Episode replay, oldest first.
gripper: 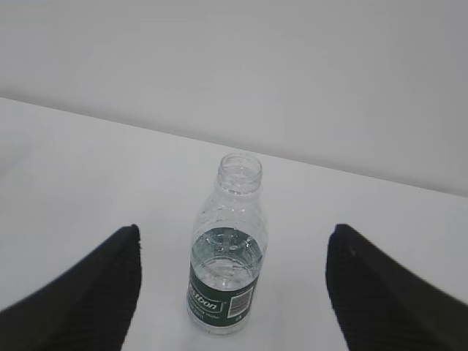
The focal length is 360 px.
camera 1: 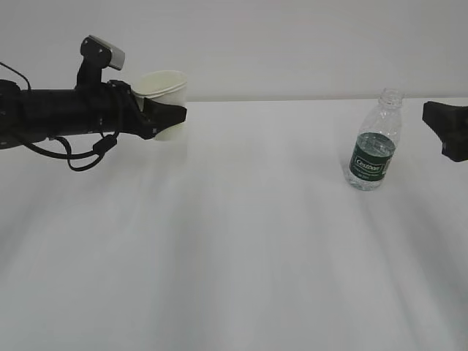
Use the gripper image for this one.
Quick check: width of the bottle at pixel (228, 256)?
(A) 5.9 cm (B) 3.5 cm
A
